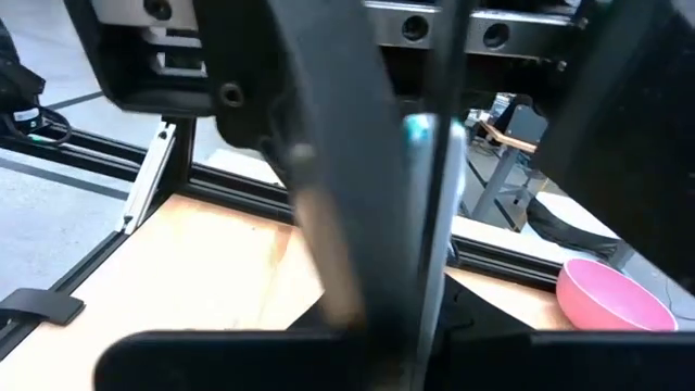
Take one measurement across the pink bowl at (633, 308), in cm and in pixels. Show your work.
True span ≈ 14.6 cm
Edge pixels: (556, 294), (653, 296)
Apparent span = √((653 − 556)² + (296 − 294)²) = 97 px
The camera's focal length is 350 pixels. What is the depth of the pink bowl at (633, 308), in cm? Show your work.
Distance = focal length × true span / apparent span = 350 × 14.6 / 97 = 52.7 cm
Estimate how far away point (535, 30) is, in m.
0.08
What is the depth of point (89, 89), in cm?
264.4
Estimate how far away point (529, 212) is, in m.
1.85
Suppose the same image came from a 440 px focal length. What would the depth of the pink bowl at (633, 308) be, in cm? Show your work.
Distance = focal length × true span / apparent span = 440 × 14.6 / 97 = 66.2 cm
